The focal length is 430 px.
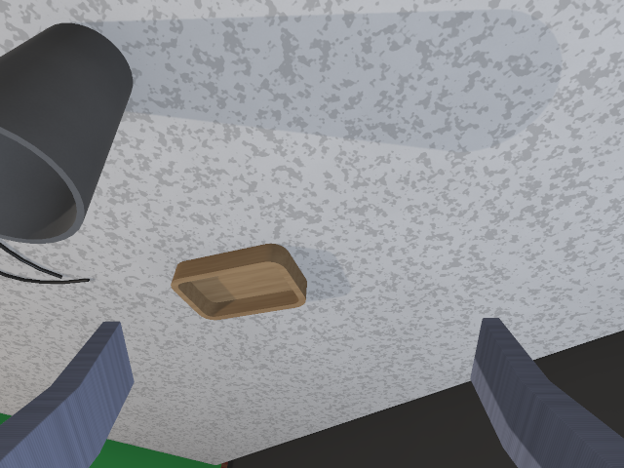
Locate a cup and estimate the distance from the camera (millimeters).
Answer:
(59, 122), 169 millimeters

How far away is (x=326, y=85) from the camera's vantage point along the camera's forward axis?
0.233 meters

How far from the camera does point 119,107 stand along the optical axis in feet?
0.707

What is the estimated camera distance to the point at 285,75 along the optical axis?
9.06 inches

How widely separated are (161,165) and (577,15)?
24.2cm

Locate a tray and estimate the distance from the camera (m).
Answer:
[243,285], 0.374 m

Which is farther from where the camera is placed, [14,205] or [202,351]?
[202,351]

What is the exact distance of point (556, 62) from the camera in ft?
0.714

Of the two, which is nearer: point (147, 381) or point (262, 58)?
point (262, 58)

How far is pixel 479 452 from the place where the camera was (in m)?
0.493

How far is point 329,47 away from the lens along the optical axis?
218 mm

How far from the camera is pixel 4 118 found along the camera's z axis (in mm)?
152

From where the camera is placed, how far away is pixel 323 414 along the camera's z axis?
0.612 metres

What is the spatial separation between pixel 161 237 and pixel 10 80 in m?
0.181

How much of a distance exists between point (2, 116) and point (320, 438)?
2.245ft

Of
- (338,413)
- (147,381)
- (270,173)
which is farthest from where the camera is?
(338,413)

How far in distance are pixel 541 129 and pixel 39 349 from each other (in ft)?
1.795

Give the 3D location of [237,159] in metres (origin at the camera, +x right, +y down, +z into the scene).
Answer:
(-0.047, -0.047, 0.275)

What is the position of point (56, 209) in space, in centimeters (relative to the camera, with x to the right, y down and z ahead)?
(-12.0, -1.2, 20.4)
